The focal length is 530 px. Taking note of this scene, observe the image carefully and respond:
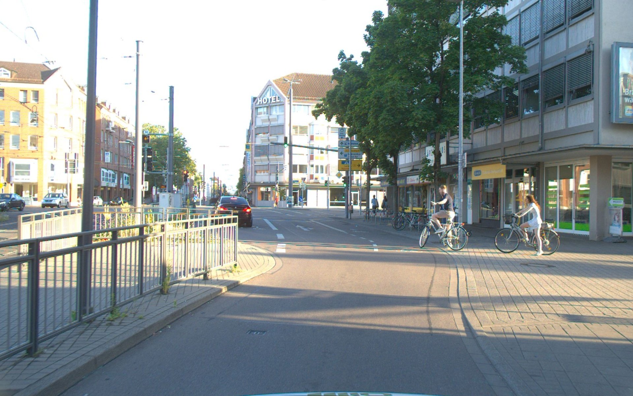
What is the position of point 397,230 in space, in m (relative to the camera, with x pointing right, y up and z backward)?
(3.80, -1.69, -26.81)

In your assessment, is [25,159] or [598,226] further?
[25,159]

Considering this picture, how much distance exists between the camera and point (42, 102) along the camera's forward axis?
77832 millimetres

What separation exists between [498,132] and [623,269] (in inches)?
627

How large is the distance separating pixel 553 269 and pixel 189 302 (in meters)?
8.52

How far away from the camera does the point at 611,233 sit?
19.7 metres

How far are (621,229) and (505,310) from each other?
14245mm

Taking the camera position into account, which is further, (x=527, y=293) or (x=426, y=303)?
(x=527, y=293)

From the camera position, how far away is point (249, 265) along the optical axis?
1104cm

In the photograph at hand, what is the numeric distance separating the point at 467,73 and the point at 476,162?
5272mm

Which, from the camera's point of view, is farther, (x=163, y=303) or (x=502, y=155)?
(x=502, y=155)

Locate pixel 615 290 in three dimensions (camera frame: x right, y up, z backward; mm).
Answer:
(5087, -1573, -9221)

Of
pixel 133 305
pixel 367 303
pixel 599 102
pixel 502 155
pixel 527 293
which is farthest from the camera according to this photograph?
pixel 502 155

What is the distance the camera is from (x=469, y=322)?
6676 mm

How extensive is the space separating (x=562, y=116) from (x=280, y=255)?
1477 cm

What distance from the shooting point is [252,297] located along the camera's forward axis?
25.6 ft

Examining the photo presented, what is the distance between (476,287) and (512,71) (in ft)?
47.6

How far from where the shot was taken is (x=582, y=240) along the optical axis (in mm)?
19575

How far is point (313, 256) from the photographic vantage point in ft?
43.0

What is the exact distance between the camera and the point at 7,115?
3018 inches

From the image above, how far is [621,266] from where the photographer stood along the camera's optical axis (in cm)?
1284

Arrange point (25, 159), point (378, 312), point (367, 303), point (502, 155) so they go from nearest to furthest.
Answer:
1. point (378, 312)
2. point (367, 303)
3. point (502, 155)
4. point (25, 159)

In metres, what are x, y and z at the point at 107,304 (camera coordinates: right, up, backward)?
(-2.30, -1.13, -5.73)
